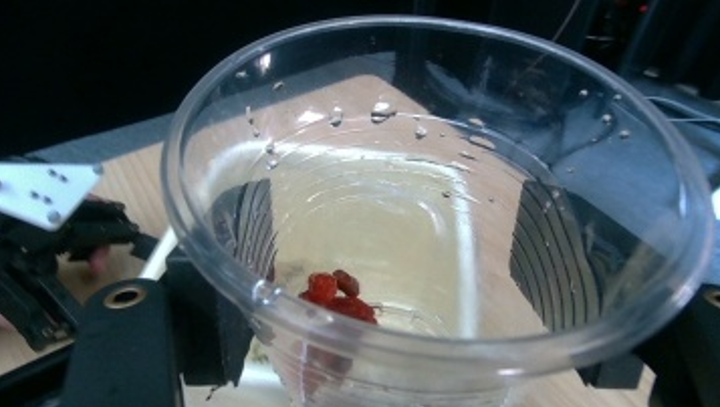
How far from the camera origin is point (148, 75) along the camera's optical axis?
1.25 metres

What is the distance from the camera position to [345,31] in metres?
0.12

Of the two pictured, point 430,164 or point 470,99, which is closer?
point 470,99

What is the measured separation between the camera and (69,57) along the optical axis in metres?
1.10

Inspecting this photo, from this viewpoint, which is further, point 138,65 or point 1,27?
point 138,65

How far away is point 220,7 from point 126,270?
43.47 inches

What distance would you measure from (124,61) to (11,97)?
0.936 ft

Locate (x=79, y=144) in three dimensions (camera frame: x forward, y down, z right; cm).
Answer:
(132.2, -18.4, -86.6)

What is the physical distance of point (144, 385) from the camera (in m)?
0.05

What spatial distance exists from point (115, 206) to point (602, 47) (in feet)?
5.35

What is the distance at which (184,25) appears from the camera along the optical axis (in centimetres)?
122.9

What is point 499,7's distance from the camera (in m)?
1.40

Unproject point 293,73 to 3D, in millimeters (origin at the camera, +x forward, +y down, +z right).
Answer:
(121, -36, -19)

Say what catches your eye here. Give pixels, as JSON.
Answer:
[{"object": "clear plastic cup", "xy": [438, 232]}]

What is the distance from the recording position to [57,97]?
114.4cm

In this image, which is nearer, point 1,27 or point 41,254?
point 41,254

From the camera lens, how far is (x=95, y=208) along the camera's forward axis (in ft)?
1.10

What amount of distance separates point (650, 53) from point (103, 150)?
6.323ft
